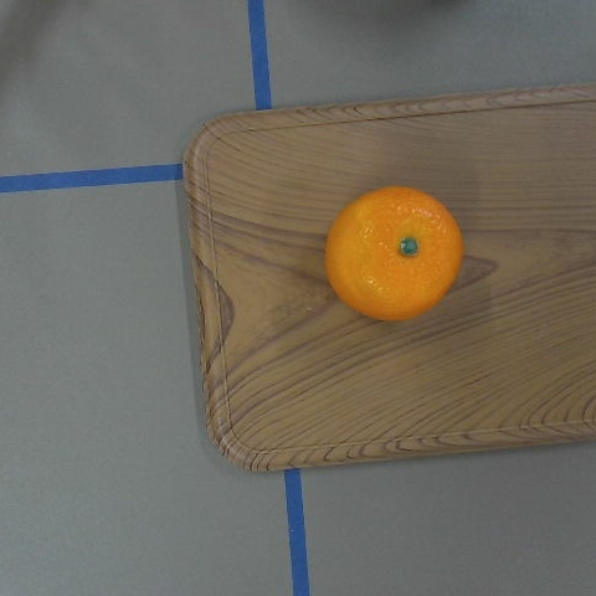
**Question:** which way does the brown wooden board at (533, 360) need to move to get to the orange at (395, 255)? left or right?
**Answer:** left

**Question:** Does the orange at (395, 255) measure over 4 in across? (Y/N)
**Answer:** N

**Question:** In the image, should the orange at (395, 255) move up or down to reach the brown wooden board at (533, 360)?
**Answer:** down

